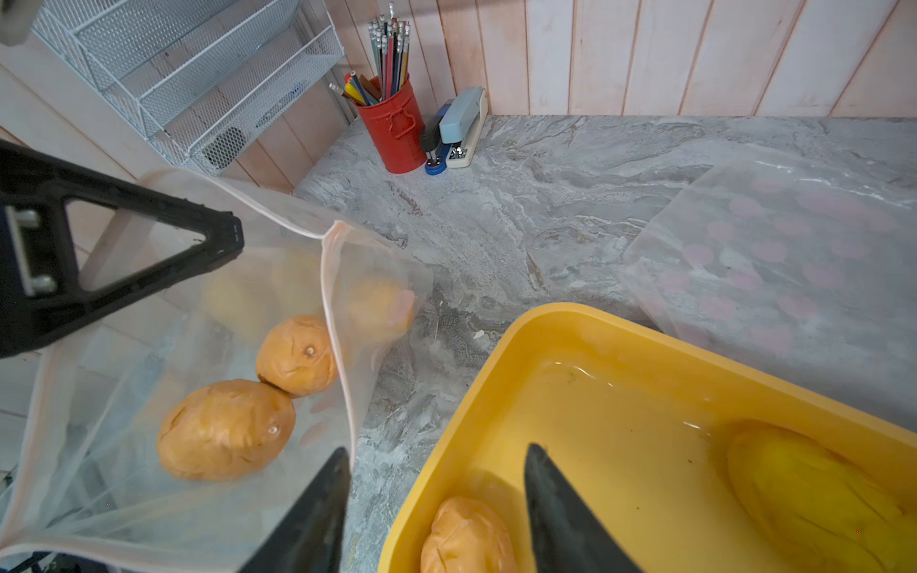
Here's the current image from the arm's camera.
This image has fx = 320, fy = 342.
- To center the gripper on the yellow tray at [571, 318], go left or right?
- Right.
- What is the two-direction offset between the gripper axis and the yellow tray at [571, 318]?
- Right 10.5 centimeters, down 5.3 centimeters.
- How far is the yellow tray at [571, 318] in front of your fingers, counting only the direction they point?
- 16.0 centimeters.
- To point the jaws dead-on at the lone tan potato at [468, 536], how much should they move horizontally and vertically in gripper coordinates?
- Right 1.8 centimeters, down 14.7 centimeters.
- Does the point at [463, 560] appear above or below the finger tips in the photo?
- Below.
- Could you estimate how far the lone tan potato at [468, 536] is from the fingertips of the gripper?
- 15.9 centimeters.
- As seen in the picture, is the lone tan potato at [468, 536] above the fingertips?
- No.
